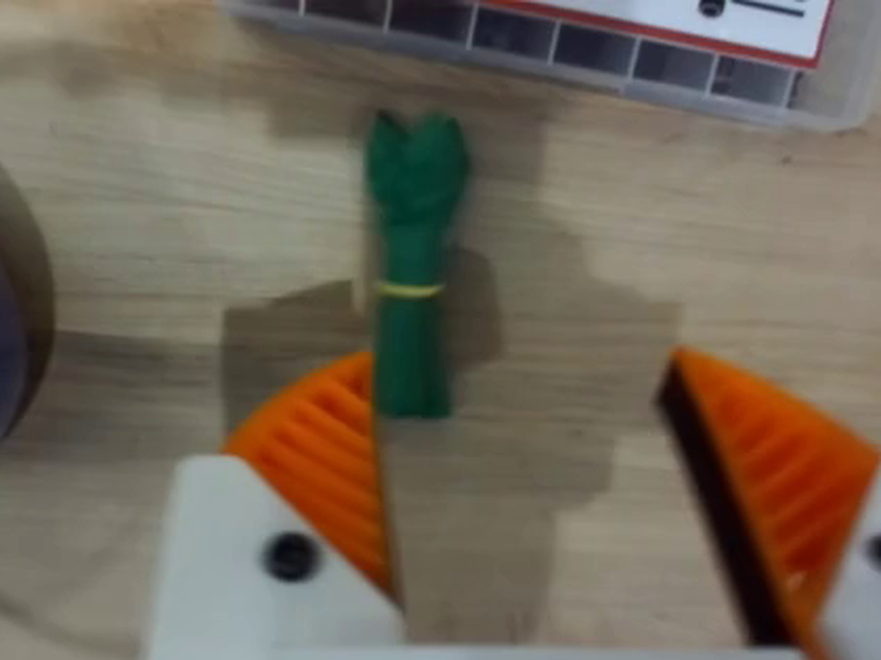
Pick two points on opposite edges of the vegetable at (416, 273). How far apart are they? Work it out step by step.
Real span ≈ 8.9 cm
Edge pixels: (416, 122), (416, 418)
Span in the image = 418 - 122 = 296 px
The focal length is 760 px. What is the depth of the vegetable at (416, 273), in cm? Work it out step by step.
Distance from the camera = focal length · real span / span in the image = 760 · 8.9 / 296 = 22.9 cm
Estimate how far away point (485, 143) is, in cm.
23.9
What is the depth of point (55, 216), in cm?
23.4
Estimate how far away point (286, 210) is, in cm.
23.9
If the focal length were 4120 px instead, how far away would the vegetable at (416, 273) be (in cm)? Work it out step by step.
Distance from the camera = focal length · real span / span in the image = 4120 · 8.9 / 296 = 123.9 cm
